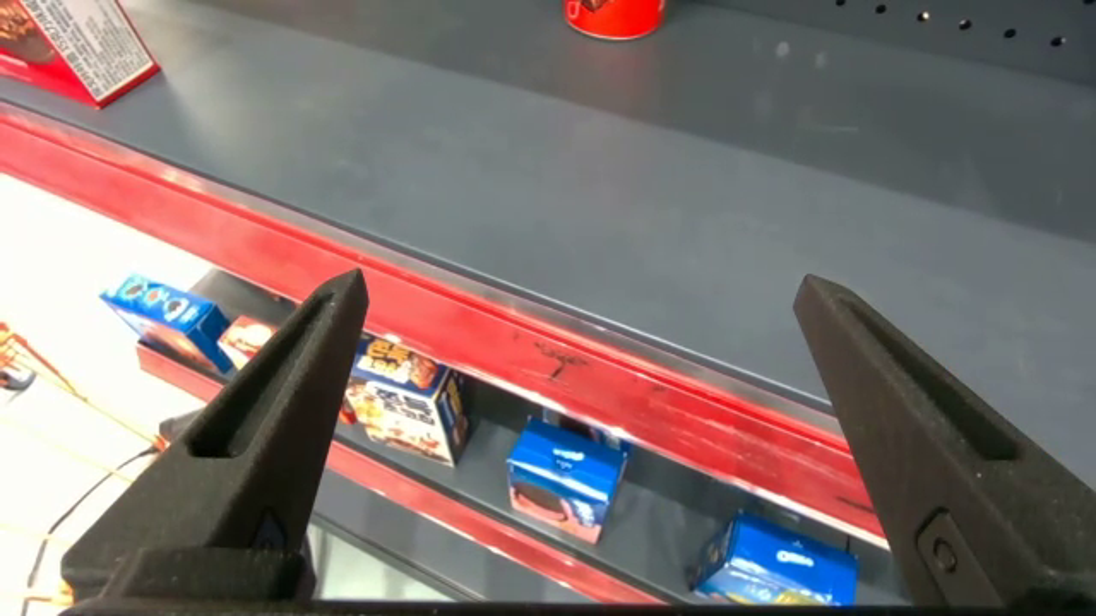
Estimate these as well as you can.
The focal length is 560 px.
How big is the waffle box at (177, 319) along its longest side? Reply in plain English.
I'd guess 14.2 cm.
